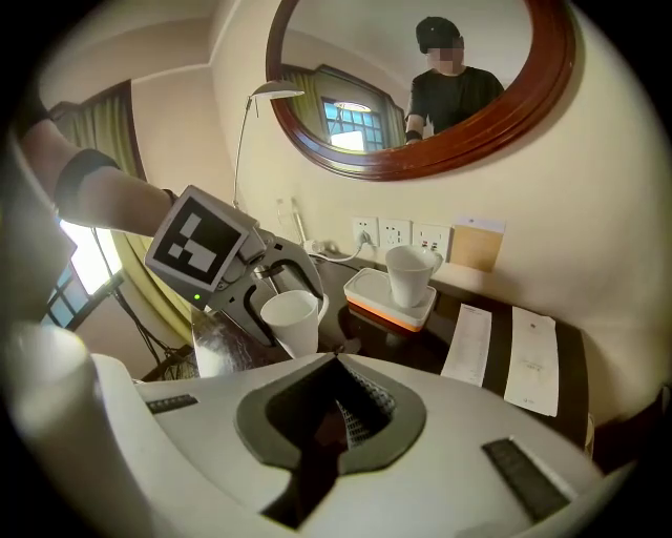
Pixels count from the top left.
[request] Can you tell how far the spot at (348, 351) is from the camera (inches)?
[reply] 10.8 inches
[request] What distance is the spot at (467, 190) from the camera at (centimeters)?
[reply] 23.0 centimeters
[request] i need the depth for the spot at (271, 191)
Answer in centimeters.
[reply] 72.3 centimeters
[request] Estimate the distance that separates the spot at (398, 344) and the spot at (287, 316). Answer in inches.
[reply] 7.9 inches
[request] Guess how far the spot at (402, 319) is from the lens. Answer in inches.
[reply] 10.7 inches
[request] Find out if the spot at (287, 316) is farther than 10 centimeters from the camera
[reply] Yes
